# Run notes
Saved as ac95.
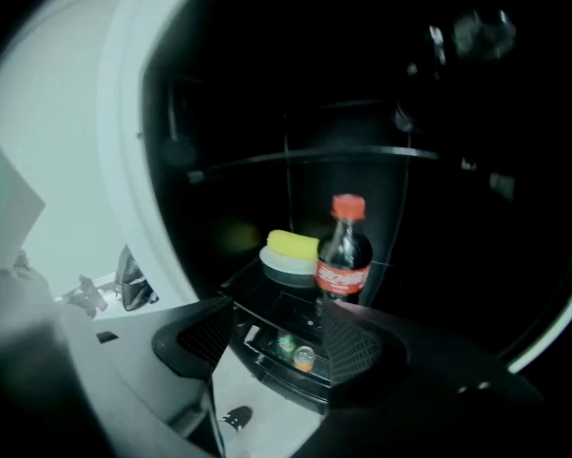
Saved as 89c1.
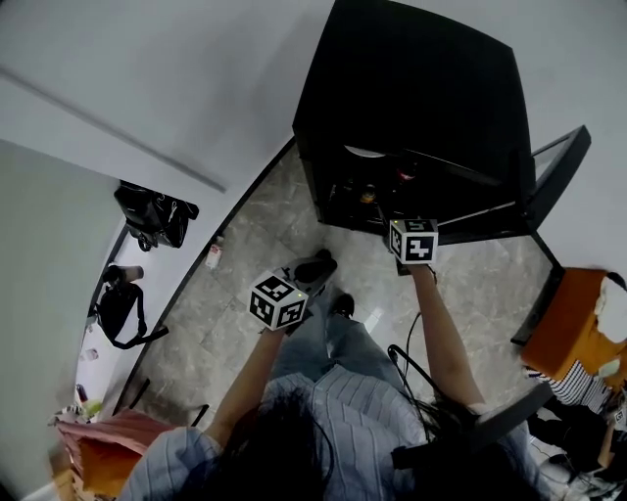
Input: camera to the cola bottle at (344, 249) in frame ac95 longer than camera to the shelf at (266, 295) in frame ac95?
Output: no
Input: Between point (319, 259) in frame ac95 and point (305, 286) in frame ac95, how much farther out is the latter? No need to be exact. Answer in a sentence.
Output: Point (305, 286) in frame ac95 is 0.11 metres farther back.
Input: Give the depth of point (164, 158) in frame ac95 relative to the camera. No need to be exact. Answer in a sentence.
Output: It's roughly 0.14 metres from the lens.
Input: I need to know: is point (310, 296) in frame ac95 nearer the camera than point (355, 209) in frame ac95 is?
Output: no
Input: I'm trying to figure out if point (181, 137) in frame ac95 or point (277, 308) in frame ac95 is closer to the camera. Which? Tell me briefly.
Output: point (181, 137) in frame ac95
